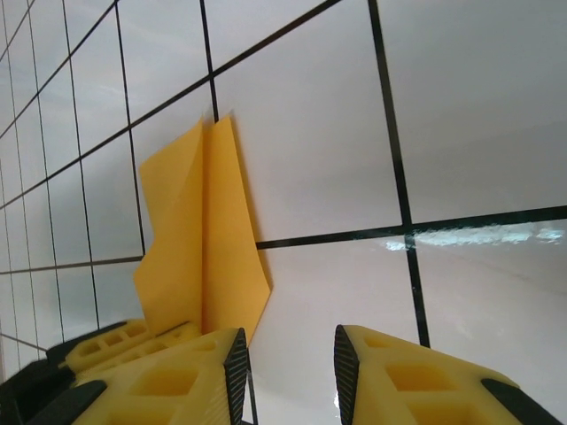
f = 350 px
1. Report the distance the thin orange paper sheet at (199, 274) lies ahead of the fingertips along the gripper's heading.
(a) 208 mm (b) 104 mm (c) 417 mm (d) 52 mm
b
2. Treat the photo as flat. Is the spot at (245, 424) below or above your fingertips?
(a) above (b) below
b
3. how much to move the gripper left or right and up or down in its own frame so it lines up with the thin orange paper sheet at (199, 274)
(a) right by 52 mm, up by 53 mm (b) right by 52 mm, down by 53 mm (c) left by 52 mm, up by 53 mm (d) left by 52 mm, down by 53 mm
d
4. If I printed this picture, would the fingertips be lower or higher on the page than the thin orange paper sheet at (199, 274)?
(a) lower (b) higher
a
